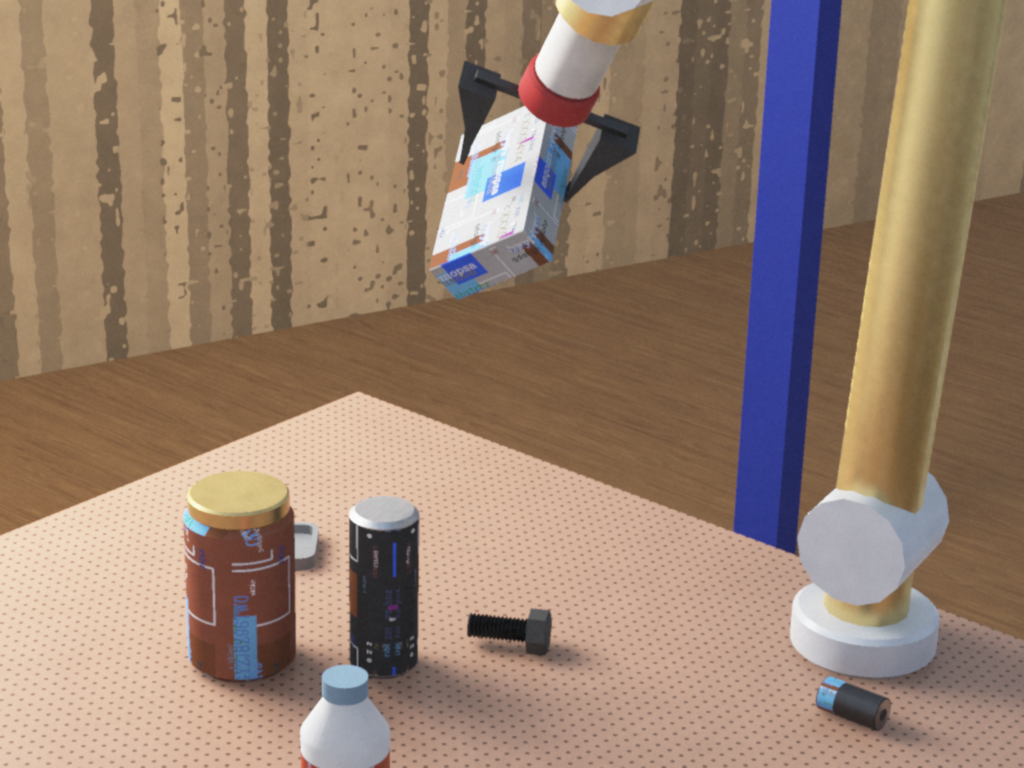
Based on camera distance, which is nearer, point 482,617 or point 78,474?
point 482,617

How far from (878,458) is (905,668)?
0.174 m

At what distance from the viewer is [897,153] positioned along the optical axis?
5.190ft

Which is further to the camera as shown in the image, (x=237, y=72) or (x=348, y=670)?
(x=237, y=72)

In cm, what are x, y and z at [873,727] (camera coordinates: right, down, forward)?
(26.8, 25.4, 163.6)

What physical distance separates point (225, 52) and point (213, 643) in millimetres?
2770

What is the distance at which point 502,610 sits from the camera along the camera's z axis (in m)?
1.802

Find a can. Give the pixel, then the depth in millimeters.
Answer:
(384, 586), 1661 millimeters

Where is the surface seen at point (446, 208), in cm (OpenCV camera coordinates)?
(-5.4, -14.4, 181.2)

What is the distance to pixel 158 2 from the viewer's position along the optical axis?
4180mm

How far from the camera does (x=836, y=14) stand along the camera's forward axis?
326.1 cm

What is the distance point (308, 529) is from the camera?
1.913 m

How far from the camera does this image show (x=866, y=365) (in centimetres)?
164.8

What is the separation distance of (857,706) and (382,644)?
0.360m

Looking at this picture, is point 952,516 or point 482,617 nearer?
point 482,617

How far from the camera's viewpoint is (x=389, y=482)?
2022 millimetres

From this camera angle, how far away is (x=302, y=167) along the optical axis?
446.7 cm

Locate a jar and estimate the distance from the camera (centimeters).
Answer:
(240, 576), 164.4 centimeters

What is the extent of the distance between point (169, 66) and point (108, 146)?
0.633 feet
